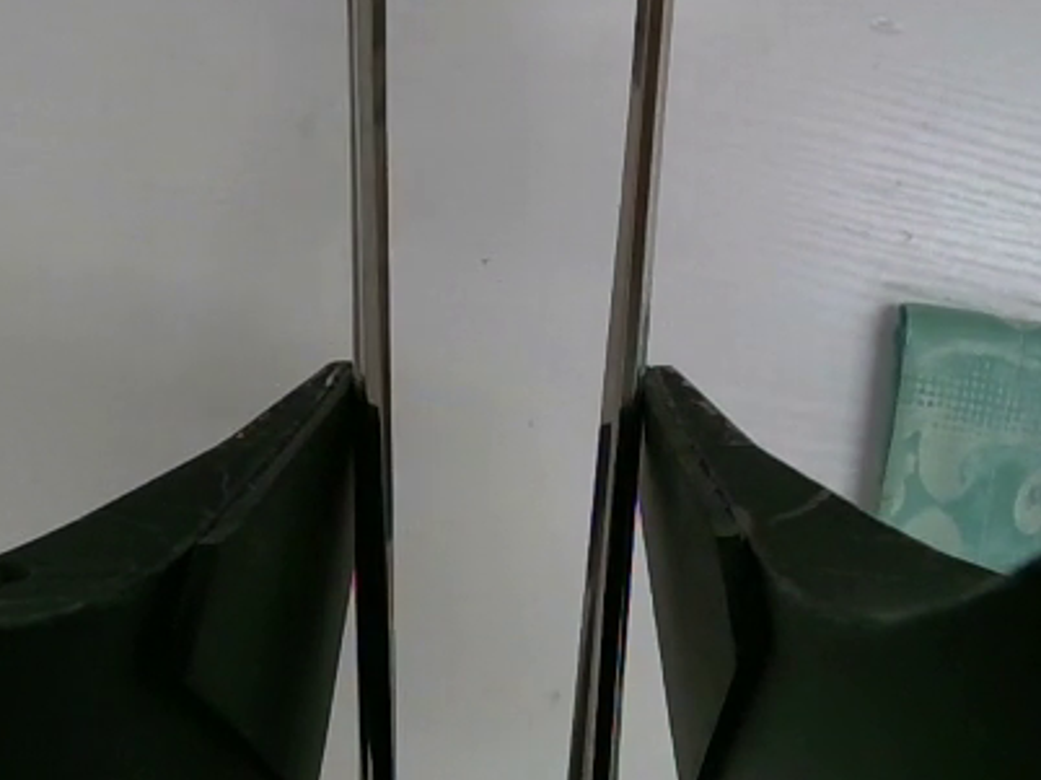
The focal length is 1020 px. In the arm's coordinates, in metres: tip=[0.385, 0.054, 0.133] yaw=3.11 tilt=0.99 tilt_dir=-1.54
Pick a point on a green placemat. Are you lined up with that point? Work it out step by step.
Green placemat: at (1037, 436)
Where the gripper would land if lowered straight down: (552, 379)
Error right in the image ≈ 0.120 m
Error up in the image ≈ -0.014 m
Image right, in the arm's axes = (cos(yaw), sin(yaw)) = (cos(3.11), sin(3.11)) = (-1.000, 0.032)
Image up, in the arm's axes = (-sin(yaw), cos(yaw)) = (-0.032, -1.000)
Move = error right × image right + error up × image up = 0.120 × (-1.000, 0.032) + (-0.014) × (-0.032, -1.000) = (-0.120, 0.018) m
New position = tip + move = (0.385, 0.054) + (-0.120, 0.018) = (0.265, 0.072) m
Length of the move = √((-0.120)² + 0.018²) = 0.121 m
Lined up (within 0.02 m)? 0.121 ≥ 0.02, so no
